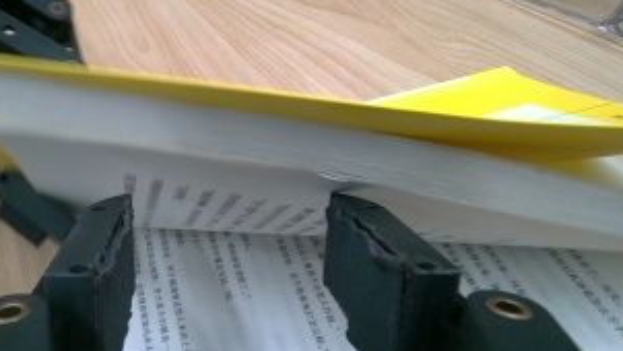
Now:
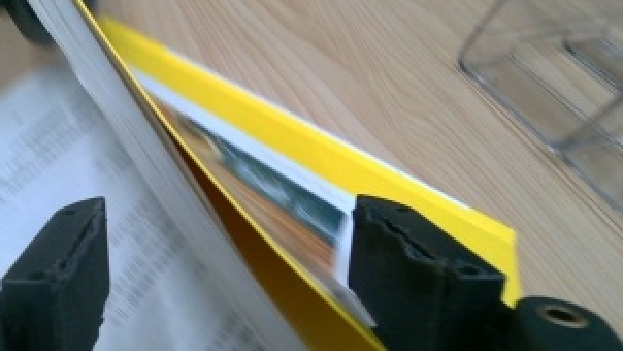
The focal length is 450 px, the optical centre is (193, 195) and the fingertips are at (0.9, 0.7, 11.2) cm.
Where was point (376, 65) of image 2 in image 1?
[398, 9]
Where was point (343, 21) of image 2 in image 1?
out of view
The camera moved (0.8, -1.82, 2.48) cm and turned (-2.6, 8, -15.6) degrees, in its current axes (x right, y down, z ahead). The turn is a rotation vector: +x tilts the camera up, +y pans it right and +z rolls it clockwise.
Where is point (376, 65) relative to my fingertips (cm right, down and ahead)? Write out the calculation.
In image 1: (398, 9)
Lens distortion: small
With the camera's turn undone = (398, 9) rotated by (2.6, -8, 15.6) degrees = (372, 48)
Disparity in y = 48 − 65 = -17 px
Pixels from centre = 48 − 195 = -147 px
Depth = (focal length × move down − pixels from centre × move ahead) ÷ disparity = (450 × (-1.82) − (-147) × 2.48) ÷ (-17) = (-819 − (-364.56)) ÷ (-17) = -454.44 ÷ (-17) = 26.7 cm
Right of the camera ≈ 11.0 cm
Down from the camera ≈ -7.8 cm
From the fingertips = (right, down, depth) − fingertips = (11.0, -7.8, 26.7) − (0.9, 0.7, 11.2) = (10.1, -8.5, 15.5) cm
Between the fingers? no
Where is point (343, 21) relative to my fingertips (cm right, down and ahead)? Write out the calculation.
In image 1: out of view, so can't triangulate
Depth ≈ 29.2 cm
Right of the camera = (x − centre x) × depth ÷ focal length = (343 − 193) × 29.2 ÷ 450 = 9.7 cm
Down from the camera = (y − centre y) × depth ÷ focal length = (21 − 195) × 29.2 ÷ 450 = -11.3 cm
From the fingertips = (right, down, depth) − fingertips = (9.7, -11.3, 29.2) − (0.9, 0.7, 11.2) = (8.8, -12.0, 18.0) cm
Between the fingers? no
